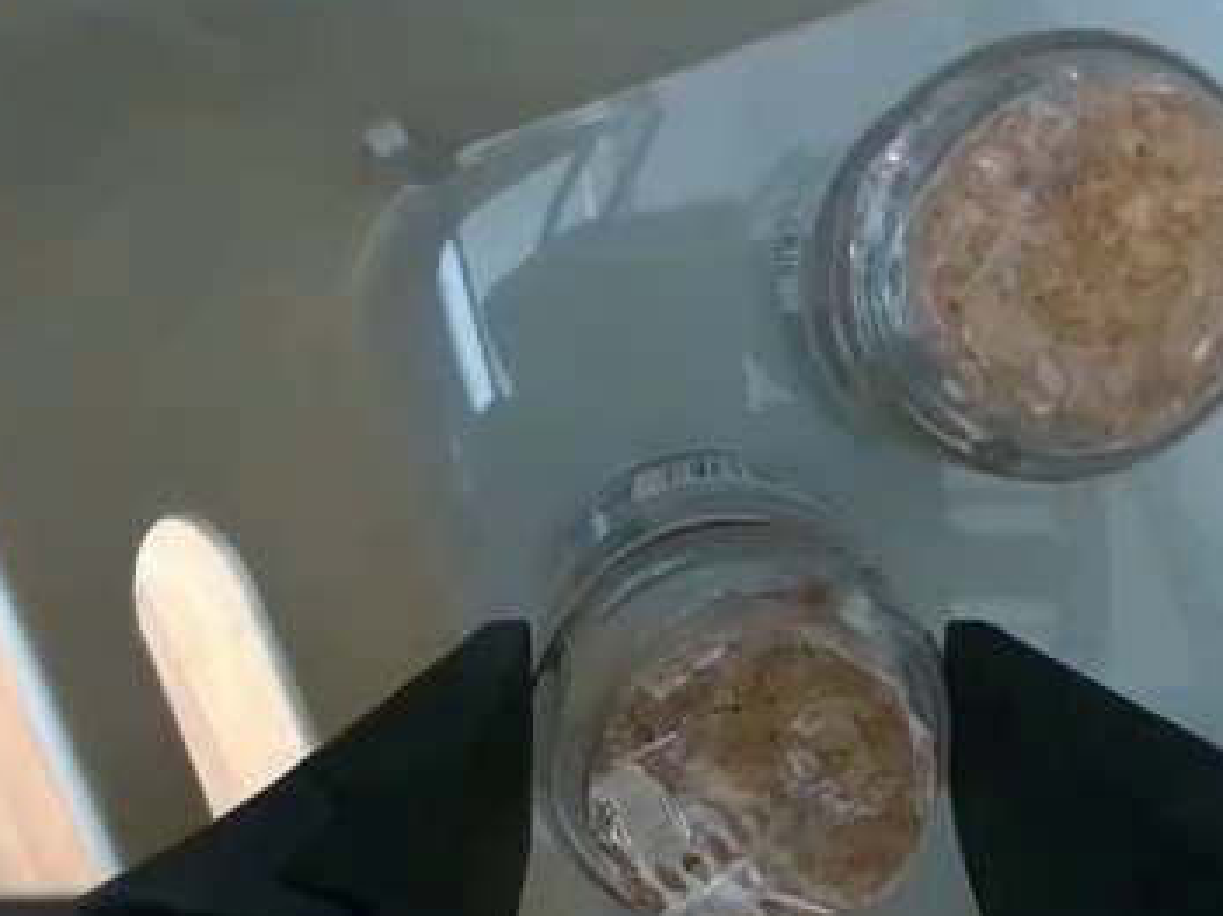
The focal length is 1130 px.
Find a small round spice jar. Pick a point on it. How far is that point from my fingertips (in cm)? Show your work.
Where the fingertips would meet: at (744, 685), depth ≈ 11.0 cm
Small round spice jar: at (1036, 266), depth ≈ 9.1 cm
Ahead = object depth - fingertip depth = 9.1 - 11.0 = -1.9 cm
Right of the fingertips ≈ 2.2 cm
Down from the fingertips ≈ -3.7 cm
Total distance = √(ahead² + right² + down²) = √((-1.9)² + 2.2² + (-3.7)²) = 4.7 cm
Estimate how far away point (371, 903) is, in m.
0.057
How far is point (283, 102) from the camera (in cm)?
11.2
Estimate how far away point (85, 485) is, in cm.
8.8
